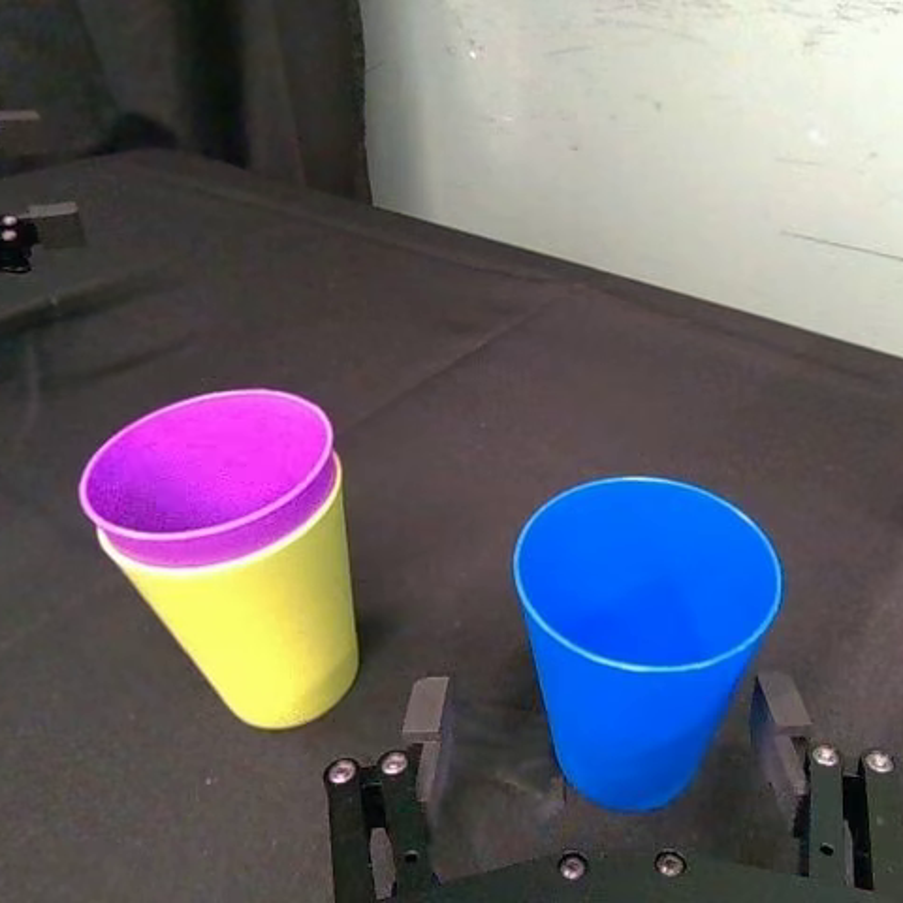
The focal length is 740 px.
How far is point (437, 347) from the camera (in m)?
0.43
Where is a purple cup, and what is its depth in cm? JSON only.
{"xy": [211, 478], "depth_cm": 22.6}
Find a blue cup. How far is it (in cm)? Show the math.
Pixel: (649, 582)
Edge pixels: (557, 755), (692, 486)
Apparent size = sqrt((692 - 557)^2 + (755 - 486)^2) = 301 px
Real size: about 8.5 cm
Depth = focal length * real size / apparent size = 740 * 8.5 / 301 = 20.9 cm
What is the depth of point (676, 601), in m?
0.22
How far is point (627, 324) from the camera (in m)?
0.45
